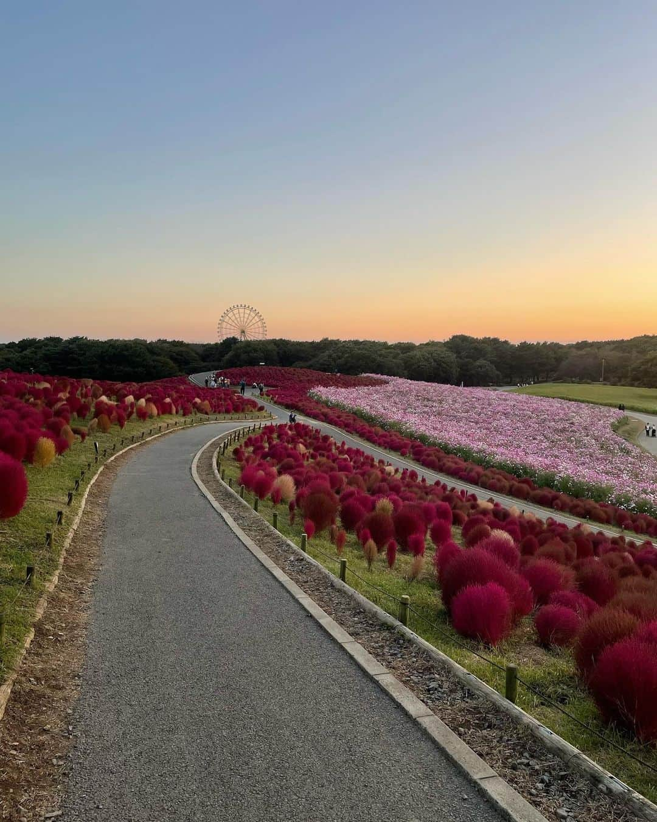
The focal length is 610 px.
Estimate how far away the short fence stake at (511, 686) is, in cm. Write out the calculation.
Opposite edges: (512, 663), (510, 701)
Real size ~ 36.7 cm
Size in the image = sqrt((512 - 510)**2 + (701 - 663)**2) = 38 px
Depth = focal length * real size / size in the image = 610 * 36.7 / 38 = 589.1 cm
